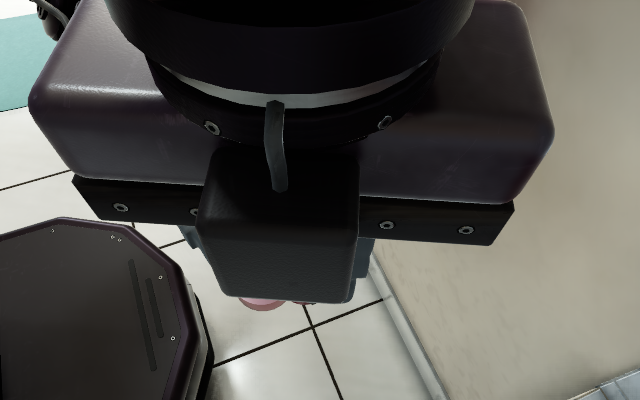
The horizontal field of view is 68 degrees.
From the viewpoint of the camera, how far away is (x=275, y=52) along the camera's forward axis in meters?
0.065

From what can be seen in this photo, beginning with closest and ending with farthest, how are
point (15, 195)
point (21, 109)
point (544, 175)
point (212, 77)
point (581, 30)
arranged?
point (212, 77) → point (581, 30) → point (544, 175) → point (15, 195) → point (21, 109)

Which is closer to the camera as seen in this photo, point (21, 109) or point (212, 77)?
point (212, 77)

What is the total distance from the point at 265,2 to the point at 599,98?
1.292ft

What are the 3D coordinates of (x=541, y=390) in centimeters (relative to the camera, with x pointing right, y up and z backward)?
(28.0, -24.1, -59.8)

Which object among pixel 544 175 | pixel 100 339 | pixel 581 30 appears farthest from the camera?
pixel 100 339

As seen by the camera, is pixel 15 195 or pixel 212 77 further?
pixel 15 195

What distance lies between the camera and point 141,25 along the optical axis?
0.228 feet

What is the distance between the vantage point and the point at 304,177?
95 millimetres

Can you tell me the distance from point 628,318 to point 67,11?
1.800 feet

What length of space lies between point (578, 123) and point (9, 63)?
5.493ft

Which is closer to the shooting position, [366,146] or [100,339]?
[366,146]

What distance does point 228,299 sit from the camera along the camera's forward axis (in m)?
1.097

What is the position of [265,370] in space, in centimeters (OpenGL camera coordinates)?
(-11.7, -36.5, -101.3)

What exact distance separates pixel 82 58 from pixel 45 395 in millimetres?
810

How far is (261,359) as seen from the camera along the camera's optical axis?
1025 millimetres

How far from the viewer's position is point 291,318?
1.075m

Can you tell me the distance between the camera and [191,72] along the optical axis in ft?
0.236

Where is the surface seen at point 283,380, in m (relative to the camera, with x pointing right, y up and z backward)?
(-0.077, -0.383, -1.002)

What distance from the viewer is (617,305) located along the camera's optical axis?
432mm

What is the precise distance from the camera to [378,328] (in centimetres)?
106.7

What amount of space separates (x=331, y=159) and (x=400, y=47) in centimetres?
3.3

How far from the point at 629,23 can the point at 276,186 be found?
357 mm
